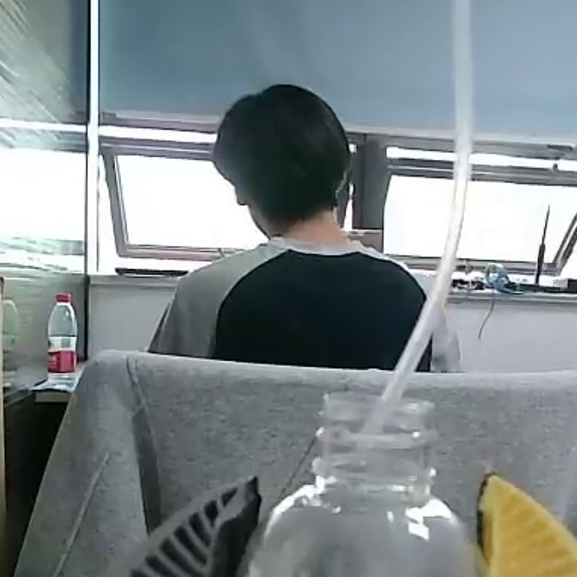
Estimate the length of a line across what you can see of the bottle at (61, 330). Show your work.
True size ~ 17.3 cm
Edges: (61, 293), (61, 376)
Apparent size = 376 - 293 = 83 px
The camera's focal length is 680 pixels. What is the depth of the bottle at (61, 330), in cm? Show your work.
Depth = focal length * true size / apparent size = 680 * 17.3 / 83 = 141.7 cm
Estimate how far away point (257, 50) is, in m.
1.962
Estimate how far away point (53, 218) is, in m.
1.547
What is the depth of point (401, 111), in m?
2.070
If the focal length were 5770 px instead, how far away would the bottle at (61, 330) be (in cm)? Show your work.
Depth = focal length * true size / apparent size = 5770 * 17.3 / 83 = 1202.7 cm
